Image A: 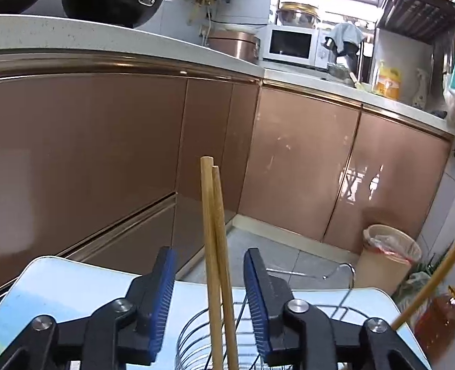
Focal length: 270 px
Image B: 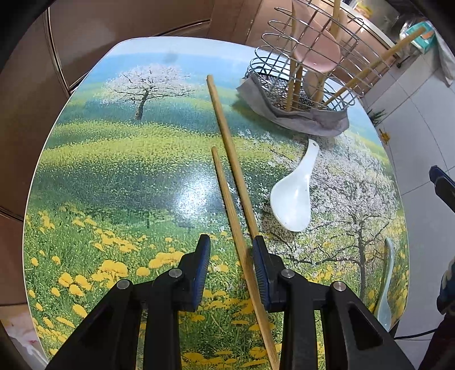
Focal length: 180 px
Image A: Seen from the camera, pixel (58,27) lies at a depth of 25.6 centimeters.
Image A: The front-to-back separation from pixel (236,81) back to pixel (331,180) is 25.0 centimeters.
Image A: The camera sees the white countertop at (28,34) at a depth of 22.2 centimeters.
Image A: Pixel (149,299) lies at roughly 8.0 centimeters from the camera.
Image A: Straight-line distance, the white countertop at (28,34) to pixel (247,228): 127.1 centimeters.
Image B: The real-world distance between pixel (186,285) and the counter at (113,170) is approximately 13.2 centimeters.
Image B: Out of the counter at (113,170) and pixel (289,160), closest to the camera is the counter at (113,170).
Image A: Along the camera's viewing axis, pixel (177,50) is 51.5 centimeters out.
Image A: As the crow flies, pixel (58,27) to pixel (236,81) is 68.5 centimeters.
